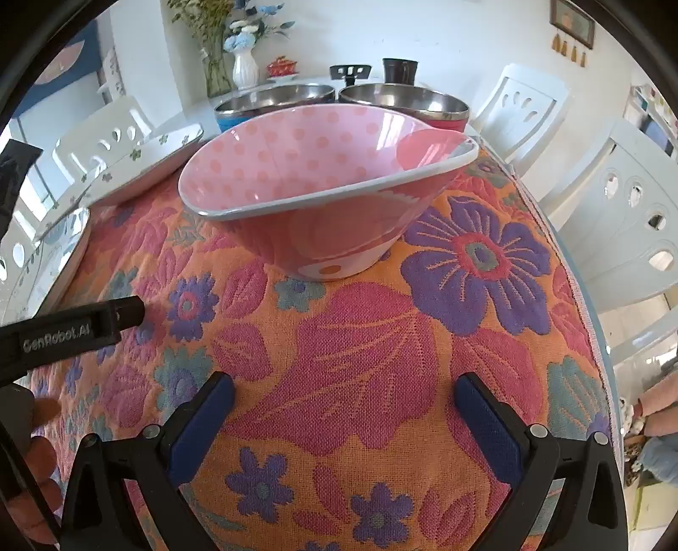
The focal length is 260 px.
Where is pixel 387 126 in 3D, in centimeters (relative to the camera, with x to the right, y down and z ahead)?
(2.7, -10.1, 12.5)

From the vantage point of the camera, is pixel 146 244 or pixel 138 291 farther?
pixel 146 244

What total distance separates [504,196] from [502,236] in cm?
5.1

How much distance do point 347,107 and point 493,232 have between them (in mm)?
115

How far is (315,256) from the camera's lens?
0.279 ft

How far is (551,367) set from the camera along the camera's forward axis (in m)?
0.08

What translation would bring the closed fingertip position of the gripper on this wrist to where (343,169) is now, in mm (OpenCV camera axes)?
(0, -118, 19)

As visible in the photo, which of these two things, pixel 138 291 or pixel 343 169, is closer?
pixel 138 291

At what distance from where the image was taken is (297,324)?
10.1 cm

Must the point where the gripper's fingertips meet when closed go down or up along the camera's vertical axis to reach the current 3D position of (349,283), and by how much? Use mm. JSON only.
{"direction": "up", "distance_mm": 44}

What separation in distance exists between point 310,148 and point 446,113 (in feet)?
0.33

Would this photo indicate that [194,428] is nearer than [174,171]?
Yes

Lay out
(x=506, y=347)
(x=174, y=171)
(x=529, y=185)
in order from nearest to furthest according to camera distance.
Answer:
(x=506, y=347) < (x=174, y=171) < (x=529, y=185)

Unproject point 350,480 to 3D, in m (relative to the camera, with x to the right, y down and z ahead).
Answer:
(0.003, 0.056, 0.068)

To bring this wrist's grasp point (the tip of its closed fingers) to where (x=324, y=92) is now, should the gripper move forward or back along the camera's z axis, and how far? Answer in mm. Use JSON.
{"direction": "forward", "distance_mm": 52}

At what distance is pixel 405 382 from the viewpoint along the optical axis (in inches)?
3.38

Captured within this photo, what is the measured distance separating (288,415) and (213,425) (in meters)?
0.03

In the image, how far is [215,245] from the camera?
0.13 meters

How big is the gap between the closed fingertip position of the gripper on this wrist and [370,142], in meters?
0.13

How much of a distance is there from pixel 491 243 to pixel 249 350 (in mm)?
130

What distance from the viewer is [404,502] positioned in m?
0.06

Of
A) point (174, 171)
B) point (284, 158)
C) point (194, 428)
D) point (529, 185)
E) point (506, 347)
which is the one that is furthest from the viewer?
point (529, 185)

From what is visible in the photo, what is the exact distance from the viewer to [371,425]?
7.8 centimetres

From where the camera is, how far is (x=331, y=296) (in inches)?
4.25

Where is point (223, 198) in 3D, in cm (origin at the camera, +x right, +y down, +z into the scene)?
(-5.8, -5.0, 11.1)

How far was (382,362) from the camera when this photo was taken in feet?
0.30
